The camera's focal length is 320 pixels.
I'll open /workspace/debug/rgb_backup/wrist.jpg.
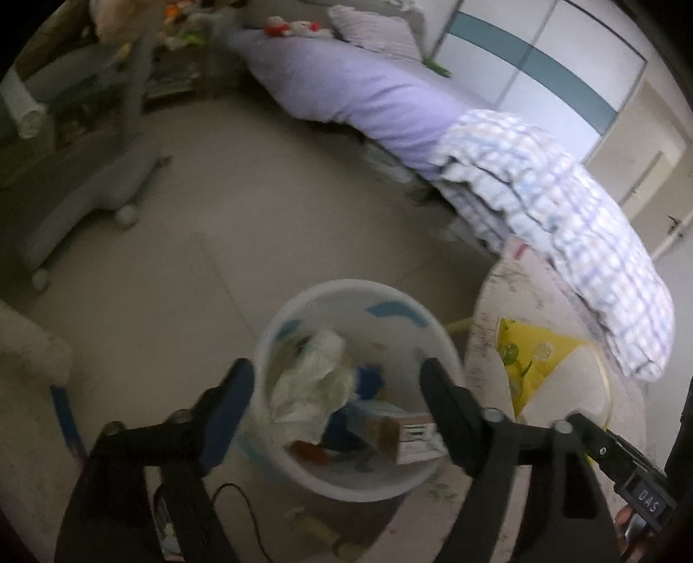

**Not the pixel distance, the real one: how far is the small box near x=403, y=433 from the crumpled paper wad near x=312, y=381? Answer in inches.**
4.7

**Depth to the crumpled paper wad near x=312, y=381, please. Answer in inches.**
10.3

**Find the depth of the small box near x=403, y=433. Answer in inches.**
6.5

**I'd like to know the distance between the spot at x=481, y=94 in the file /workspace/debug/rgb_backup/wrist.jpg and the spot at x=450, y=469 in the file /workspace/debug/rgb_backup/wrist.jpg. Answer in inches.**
103.6

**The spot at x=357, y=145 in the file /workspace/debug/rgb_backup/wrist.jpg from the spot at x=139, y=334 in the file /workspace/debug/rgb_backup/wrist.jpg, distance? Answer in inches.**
39.0

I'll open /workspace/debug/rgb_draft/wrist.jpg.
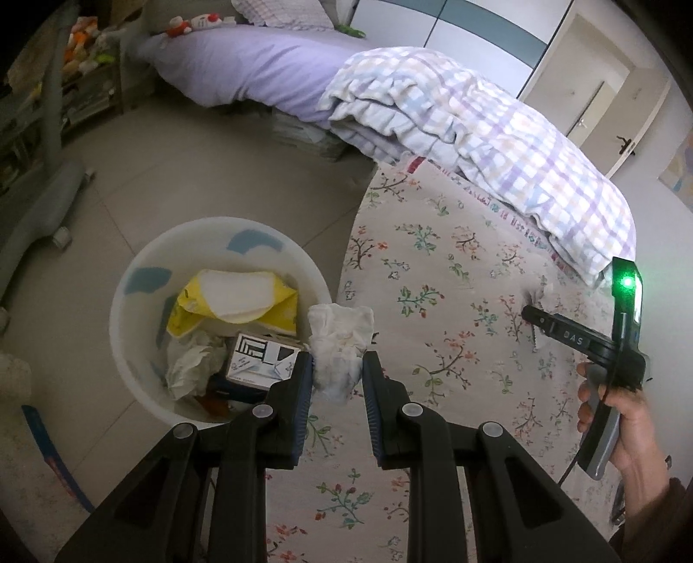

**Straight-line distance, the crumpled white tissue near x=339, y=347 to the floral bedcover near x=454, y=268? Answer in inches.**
8.1

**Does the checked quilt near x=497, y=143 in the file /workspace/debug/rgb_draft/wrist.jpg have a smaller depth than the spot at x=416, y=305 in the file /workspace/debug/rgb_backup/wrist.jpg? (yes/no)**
No.

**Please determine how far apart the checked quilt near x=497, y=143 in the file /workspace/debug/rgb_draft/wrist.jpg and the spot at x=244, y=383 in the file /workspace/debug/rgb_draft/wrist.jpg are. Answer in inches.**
18.7

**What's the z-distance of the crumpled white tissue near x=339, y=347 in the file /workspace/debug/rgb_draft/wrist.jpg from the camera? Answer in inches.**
4.3

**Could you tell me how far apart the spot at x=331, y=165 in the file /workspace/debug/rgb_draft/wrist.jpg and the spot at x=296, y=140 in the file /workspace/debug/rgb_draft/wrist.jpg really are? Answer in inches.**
6.2

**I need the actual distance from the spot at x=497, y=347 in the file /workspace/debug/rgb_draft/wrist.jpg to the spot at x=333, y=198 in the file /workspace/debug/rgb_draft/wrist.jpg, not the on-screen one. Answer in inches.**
25.0

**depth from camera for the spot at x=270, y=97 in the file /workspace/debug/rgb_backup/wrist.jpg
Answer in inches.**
43.4

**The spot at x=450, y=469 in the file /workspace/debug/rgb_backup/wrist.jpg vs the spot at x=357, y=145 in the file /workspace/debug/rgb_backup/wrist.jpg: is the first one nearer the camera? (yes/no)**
Yes.

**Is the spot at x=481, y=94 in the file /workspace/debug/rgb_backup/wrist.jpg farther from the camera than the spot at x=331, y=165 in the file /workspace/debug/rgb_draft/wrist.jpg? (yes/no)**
Yes.

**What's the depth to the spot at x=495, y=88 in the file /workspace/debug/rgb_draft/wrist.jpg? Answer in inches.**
14.2

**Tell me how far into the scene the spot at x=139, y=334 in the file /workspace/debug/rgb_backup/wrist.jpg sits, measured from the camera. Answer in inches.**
16.4

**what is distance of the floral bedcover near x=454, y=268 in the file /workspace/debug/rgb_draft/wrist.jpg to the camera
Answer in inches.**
10.5

